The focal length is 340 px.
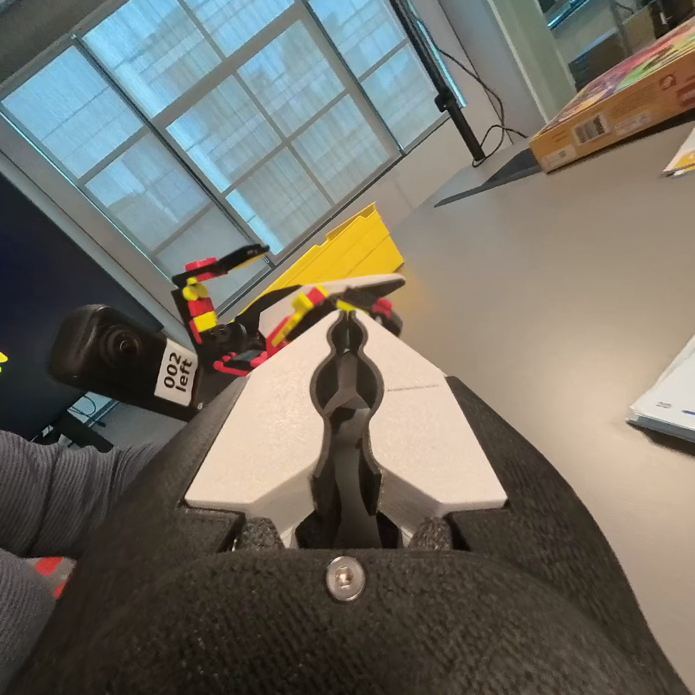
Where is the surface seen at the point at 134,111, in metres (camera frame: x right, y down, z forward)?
(-1.589, -1.762, 2.510)

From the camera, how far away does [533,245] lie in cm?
30.2

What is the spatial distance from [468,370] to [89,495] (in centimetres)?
36.5

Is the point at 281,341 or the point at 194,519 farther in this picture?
the point at 281,341

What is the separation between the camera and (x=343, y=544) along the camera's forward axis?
0.617 feet

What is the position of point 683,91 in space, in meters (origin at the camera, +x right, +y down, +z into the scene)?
(0.283, -0.216, 0.281)

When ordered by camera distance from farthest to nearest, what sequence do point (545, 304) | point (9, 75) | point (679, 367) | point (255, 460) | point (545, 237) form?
1. point (9, 75)
2. point (545, 237)
3. point (545, 304)
4. point (679, 367)
5. point (255, 460)

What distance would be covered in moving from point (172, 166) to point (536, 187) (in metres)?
3.013

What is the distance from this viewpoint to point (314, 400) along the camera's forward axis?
0.294 ft

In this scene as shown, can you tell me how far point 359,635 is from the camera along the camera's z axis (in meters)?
0.045

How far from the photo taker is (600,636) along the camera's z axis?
4.5 centimetres

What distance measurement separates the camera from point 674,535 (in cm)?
10.4

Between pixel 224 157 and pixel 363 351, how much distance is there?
3178mm

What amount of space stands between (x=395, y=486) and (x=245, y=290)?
9.954 feet

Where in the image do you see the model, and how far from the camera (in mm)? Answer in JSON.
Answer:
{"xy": [246, 333], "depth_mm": 227}

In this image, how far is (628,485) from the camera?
0.121 metres

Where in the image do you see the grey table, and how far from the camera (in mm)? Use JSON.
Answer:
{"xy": [556, 290], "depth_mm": 232}

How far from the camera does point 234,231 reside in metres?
2.838

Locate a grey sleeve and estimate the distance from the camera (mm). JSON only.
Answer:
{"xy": [11, 486], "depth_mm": 284}

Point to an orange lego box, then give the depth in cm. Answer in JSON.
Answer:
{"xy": [626, 107], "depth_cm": 31.5}

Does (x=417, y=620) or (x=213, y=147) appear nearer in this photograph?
(x=417, y=620)
